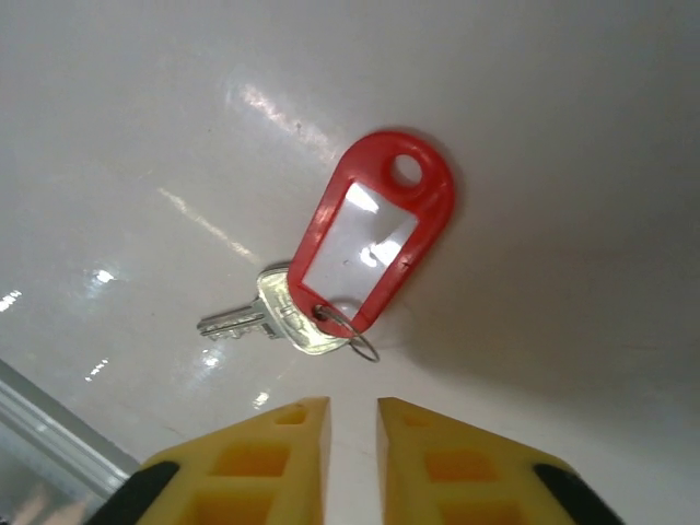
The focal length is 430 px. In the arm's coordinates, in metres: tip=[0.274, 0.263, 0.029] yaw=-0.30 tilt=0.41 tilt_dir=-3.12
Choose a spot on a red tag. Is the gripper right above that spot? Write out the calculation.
Red tag: pixel (377, 235)
Spot straight below the gripper: (378, 367)
Gap right in the picture: about -0.001 m
Gap up in the picture: about 0.040 m
Picture right, in the arm's axes = (cos(yaw), sin(yaw)) = (cos(-0.30), sin(-0.30)) = (0.955, -0.296)
Picture up, in the arm's axes = (-sin(yaw), cos(yaw)) = (0.296, 0.955)
Move = gap right * picture right + gap up * picture up = -0.001 * (0.955, -0.296) + 0.040 * (0.296, 0.955) = (0.011, 0.038) m
Goal = tip + move = (0.274, 0.263) + (0.011, 0.038) = (0.285, 0.301) m
Length of the move = sqrt(0.011^2 + 0.038^2) = 0.040 m
Lined up (within 0.02 m)? 0.040 >= 0.02, so no
